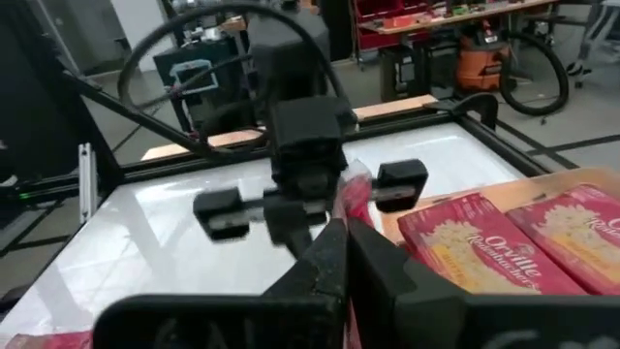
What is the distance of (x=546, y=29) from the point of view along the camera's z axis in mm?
3134

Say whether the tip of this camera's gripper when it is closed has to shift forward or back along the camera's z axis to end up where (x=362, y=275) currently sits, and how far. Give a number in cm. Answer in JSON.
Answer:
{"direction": "back", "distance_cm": 3.1}

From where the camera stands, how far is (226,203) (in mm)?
240

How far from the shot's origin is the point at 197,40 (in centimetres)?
242.6

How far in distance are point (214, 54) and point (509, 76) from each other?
2446 millimetres

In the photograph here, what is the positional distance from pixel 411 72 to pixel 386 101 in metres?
0.35

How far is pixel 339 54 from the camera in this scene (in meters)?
4.32

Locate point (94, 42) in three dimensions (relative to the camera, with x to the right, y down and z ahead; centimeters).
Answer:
(-304.7, -188.0, 434.6)

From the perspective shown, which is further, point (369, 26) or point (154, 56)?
point (369, 26)

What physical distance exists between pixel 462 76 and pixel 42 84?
2937 millimetres

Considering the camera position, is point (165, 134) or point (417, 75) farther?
point (417, 75)

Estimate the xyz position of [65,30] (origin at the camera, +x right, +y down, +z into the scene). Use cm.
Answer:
(-336.7, -199.1, 423.7)

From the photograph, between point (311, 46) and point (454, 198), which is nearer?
point (311, 46)

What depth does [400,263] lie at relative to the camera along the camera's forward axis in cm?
7.0

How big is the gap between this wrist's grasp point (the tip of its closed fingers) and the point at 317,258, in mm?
37

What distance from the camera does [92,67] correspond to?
448.9 cm

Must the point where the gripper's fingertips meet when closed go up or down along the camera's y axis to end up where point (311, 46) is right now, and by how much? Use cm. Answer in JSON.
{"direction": "up", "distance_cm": 11.9}

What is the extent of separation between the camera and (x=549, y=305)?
3.4 cm

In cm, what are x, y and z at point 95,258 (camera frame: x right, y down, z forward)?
(-31.7, 12.1, 45.4)

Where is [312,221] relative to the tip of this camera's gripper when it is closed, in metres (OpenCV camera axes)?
(-0.010, 0.020, 0.158)

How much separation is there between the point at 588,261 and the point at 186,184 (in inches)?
22.93

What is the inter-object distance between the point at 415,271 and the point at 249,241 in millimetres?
389

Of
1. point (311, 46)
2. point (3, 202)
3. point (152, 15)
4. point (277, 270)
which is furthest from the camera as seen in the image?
point (152, 15)

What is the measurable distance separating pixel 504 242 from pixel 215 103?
2620mm

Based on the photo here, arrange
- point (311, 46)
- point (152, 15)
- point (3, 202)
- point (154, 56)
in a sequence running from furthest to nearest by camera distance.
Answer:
1. point (152, 15)
2. point (154, 56)
3. point (3, 202)
4. point (311, 46)

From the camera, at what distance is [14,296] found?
414mm

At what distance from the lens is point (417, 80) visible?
2.69 meters
